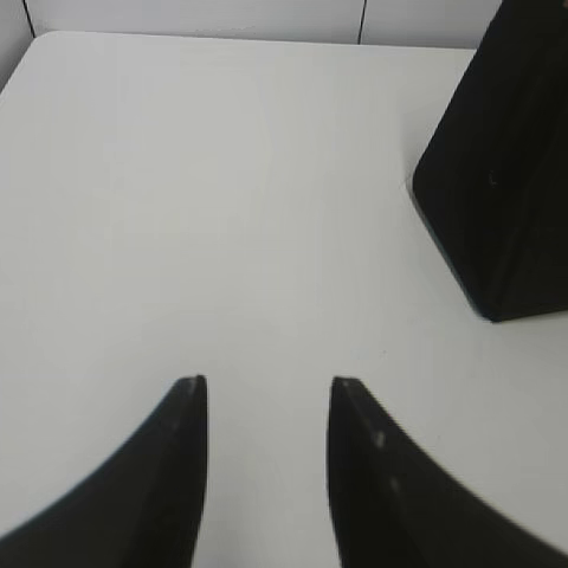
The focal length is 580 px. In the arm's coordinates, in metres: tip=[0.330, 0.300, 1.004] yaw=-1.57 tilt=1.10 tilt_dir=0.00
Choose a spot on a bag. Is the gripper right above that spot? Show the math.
Bag: pixel (534, 178)
Where the gripper would land: below the image
Offset right in the image ≈ 0.163 m
Offset up in the image ≈ 0.220 m
Image right, in the arm's axes = (cos(yaw), sin(yaw)) = (cos(-1.57), sin(-1.57)) = (0.001, -1.000)
Image up, in the arm's axes = (-sin(yaw), cos(yaw)) = (1.000, 0.001)
Move = offset right · image right + offset up · image up = 0.163 · (0.001, -1.000) + 0.220 · (1.000, 0.001) = (0.220, -0.163) m
Target = tip + move = (0.330, 0.300) + (0.220, -0.163) = (0.550, 0.137) m
Distance to move = √(0.220² + (-0.163)²) = 0.274 m
Lined up (within 0.02 m)? 0.274 ≥ 0.02, so no
